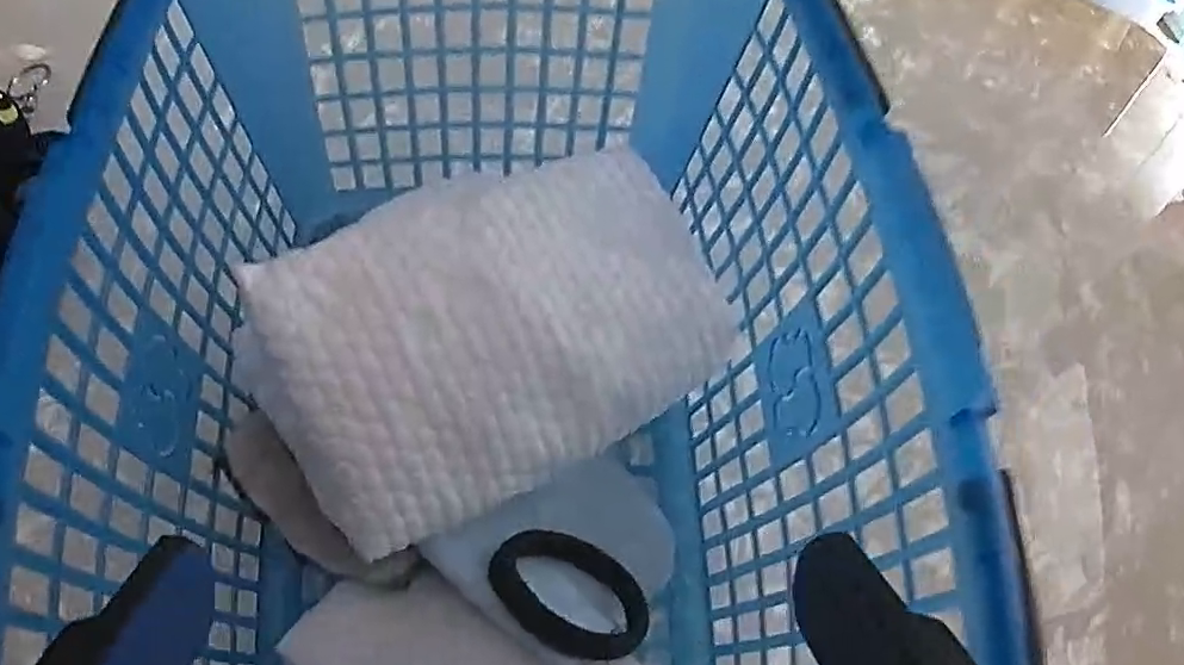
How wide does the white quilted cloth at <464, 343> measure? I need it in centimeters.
8.9

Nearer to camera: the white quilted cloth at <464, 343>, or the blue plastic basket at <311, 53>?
white quilted cloth

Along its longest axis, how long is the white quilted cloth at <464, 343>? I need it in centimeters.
13.1

